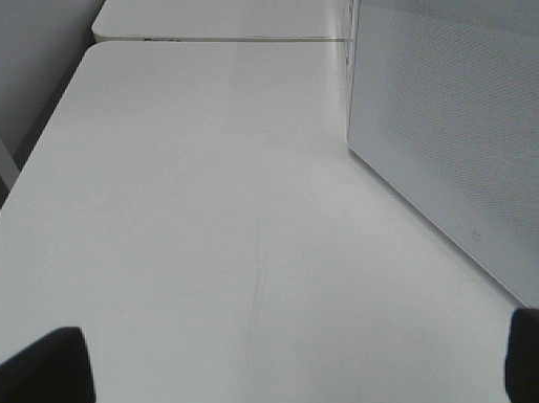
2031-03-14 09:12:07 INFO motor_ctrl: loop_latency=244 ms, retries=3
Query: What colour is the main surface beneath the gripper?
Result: The main surface is white.
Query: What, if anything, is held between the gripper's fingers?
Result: Nothing is held between the gripper's fingers.
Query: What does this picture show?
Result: It shows a mostly bare white tabletop with a light grey, finely textured panel along the right side, another white surface beyond the far edge, and dark gripper tips at the lower corners.
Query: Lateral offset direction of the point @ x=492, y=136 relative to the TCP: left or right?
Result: Right
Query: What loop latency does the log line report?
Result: The log line reports a loop latency of 244 ms.
